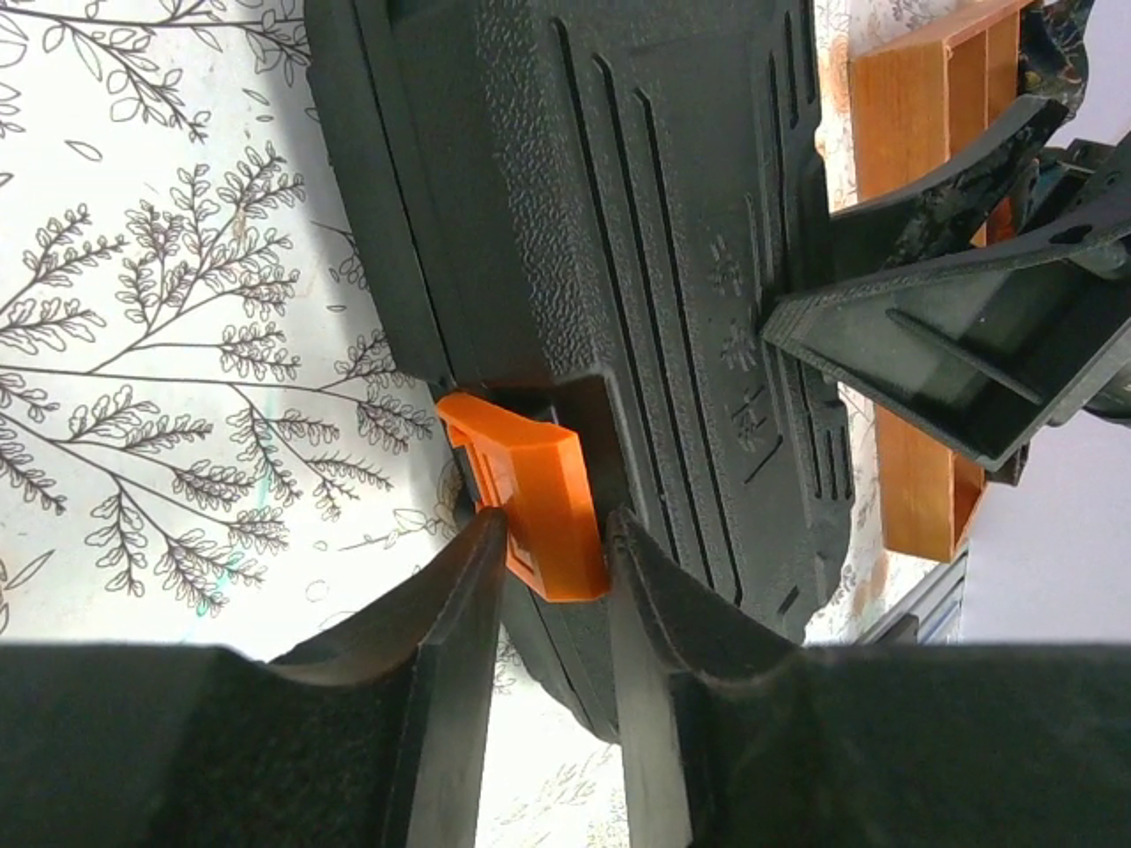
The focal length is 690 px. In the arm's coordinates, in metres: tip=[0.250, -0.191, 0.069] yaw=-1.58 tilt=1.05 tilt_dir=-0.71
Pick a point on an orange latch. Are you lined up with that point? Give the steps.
Orange latch: at (527, 463)
Where the gripper would land, going straight down: (392, 479)
Error right in the picture ≈ -0.015 m, after correcting for the viewing angle (in raw pixels, the point is right of the landing spot)
Error up in the picture ≈ 0.015 m
Picture right, in the arm's axes = (cos(yaw), sin(yaw)) = (cos(-1.58), sin(-1.58)) = (-0.009, -1.000)
Picture up, in the arm's axes = (-sin(yaw), cos(yaw)) = (1.000, -0.009)
Move = error right * picture right + error up * picture up = -0.015 * (-0.009, -1.000) + 0.015 * (1.000, -0.009) = (0.015, 0.015) m
Target = tip + move = (0.250, -0.191) + (0.015, 0.015) = (0.265, -0.176) m
Distance to move = sqrt(0.015^2 + 0.015^2) = 0.021 m
Lined up (within 0.02 m)? 0.021 >= 0.02, so no
